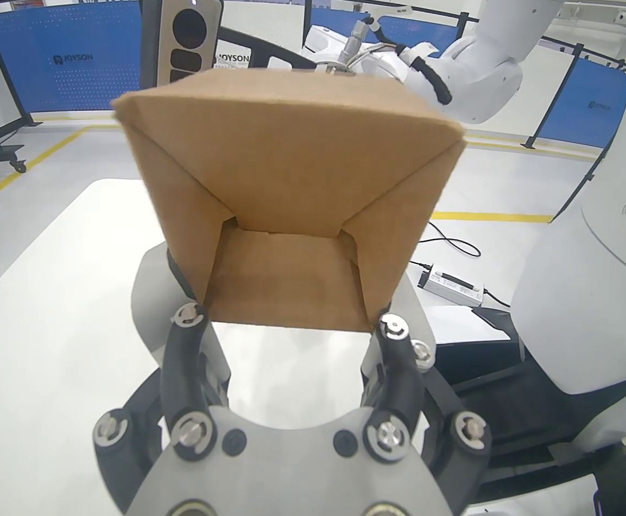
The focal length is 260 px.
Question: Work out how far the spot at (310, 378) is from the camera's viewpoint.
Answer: I'd say 31.0cm.

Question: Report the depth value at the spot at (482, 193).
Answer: Looks like 216.0cm.

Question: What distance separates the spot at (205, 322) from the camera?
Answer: Maybe 8.2cm.

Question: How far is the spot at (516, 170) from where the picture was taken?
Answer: 258.8cm, roughly.

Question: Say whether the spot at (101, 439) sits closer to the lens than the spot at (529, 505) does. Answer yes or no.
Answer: Yes.

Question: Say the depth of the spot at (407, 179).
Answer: Approximately 7.5cm.

